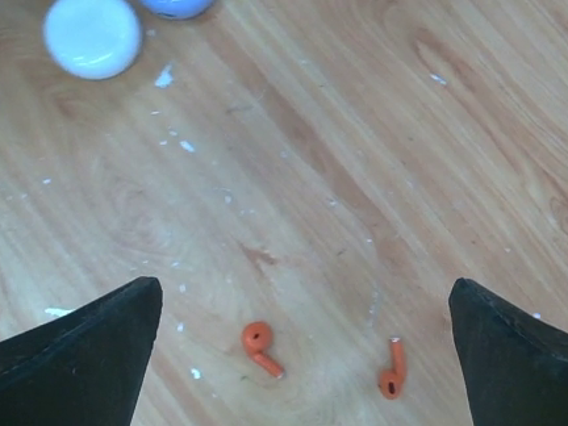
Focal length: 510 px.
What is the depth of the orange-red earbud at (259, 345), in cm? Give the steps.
True size ≈ 2.7 cm
Edge pixels: (252, 322), (267, 371)
Size in the image = √((267 − 252)² + (371 − 322)²) = 51 px
Depth = focal length × true size ÷ size in the image = 510 × 2.7 ÷ 51 = 27.0 cm
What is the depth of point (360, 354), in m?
0.285
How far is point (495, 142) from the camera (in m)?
0.304
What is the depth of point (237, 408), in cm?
27.6
